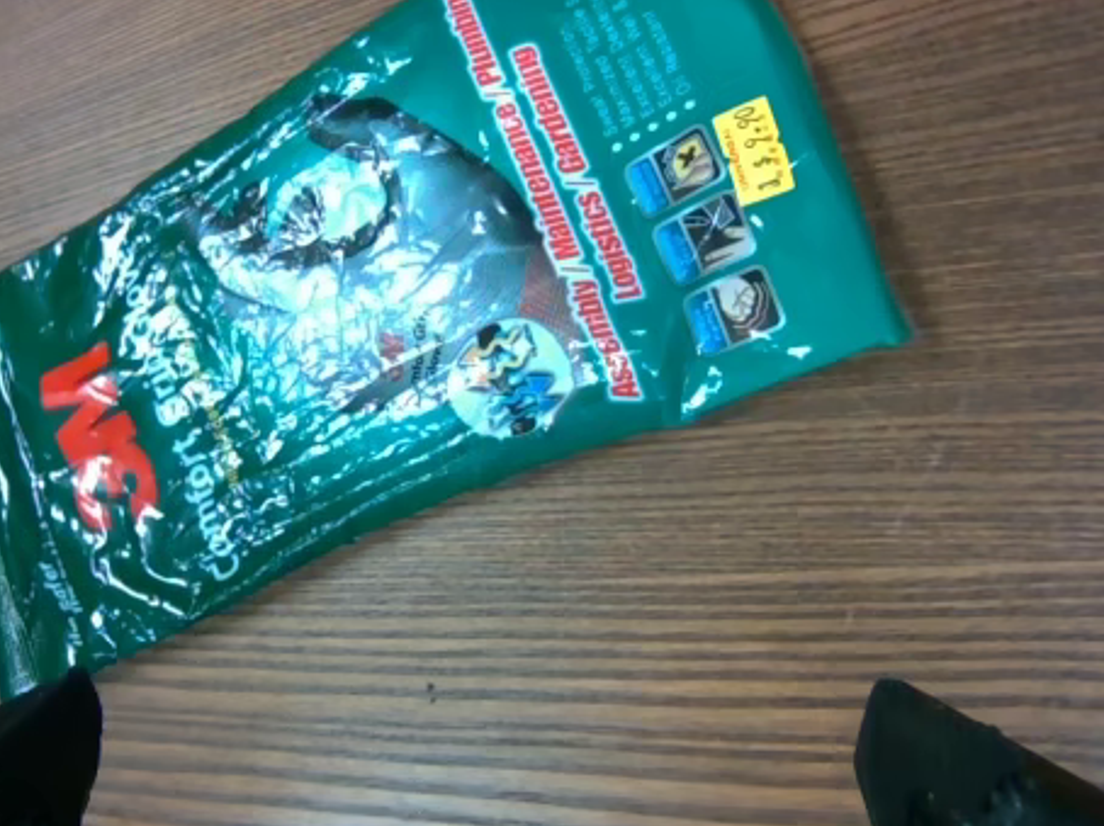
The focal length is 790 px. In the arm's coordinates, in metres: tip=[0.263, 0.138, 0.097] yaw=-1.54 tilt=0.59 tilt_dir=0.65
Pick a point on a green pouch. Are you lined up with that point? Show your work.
Green pouch: at (511, 246)
Spot straight below the gripper: (637, 587)
Error right in the image ≈ -0.027 m
Error up in the image ≈ 0.084 m
Image right, in the arm's axes = (cos(yaw), sin(yaw)) = (cos(-1.54), sin(-1.54)) = (0.031, -1.000)
Image up, in the arm's axes = (-sin(yaw), cos(yaw)) = (1.000, 0.031)
Move = error right × image right + error up × image up = -0.027 × (0.031, -1.000) + 0.084 × (1.000, 0.031) = (0.083, 0.030) m
New position = tip + move = (0.263, 0.138) + (0.083, 0.030) = (0.346, 0.168) m
Length of the move = √(0.083² + 0.030²) = 0.088 m
Lined up (within 0.02 m)? 0.088 ≥ 0.02, so no
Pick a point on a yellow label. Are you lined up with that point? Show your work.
Yellow label: at (747, 127)
Spot straight below the gripper: (637, 587)
Error right in the image ≈ 0.028 m
Error up in the image ≈ 0.103 m
Image right, in the arm's axes = (cos(yaw), sin(yaw)) = (cos(-1.54), sin(-1.54)) = (0.031, -1.000)
Image up, in the arm's axes = (-sin(yaw), cos(yaw)) = (1.000, 0.031)
Move = error right × image right + error up × image up = 0.028 × (0.031, -1.000) + 0.103 × (1.000, 0.031) = (0.104, -0.025) m
New position = tip + move = (0.263, 0.138) + (0.104, -0.025) = (0.367, 0.113) m
Length of the move = √(0.104² + (-0.025)²) = 0.107 m
Lined up (within 0.02 m)? 0.107 ≥ 0.02, so no
